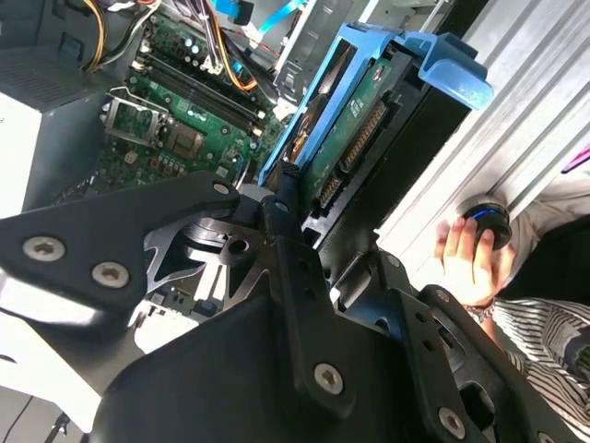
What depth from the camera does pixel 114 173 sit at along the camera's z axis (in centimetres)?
48.0

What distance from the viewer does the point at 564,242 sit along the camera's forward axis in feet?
2.33

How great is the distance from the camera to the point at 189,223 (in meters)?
0.10

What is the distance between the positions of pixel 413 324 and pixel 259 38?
0.34 meters

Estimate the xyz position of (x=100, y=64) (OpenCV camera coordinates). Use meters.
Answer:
(-0.216, -0.175, 0.406)

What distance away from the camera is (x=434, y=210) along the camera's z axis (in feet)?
1.69

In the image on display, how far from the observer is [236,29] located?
15.39 inches

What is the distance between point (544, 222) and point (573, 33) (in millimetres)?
455

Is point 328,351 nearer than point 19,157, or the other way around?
point 328,351

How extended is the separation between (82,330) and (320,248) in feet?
0.27

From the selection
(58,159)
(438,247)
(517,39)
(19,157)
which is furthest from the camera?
(438,247)

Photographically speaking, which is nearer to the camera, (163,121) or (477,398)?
(477,398)

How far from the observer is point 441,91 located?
0.345ft

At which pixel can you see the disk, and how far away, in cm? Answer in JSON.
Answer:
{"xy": [355, 129], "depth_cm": 12.2}

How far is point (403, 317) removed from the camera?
91 mm

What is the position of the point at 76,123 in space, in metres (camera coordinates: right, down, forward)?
(-0.222, -0.099, 0.371)

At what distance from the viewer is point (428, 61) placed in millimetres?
100

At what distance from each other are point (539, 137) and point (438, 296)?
45.2cm
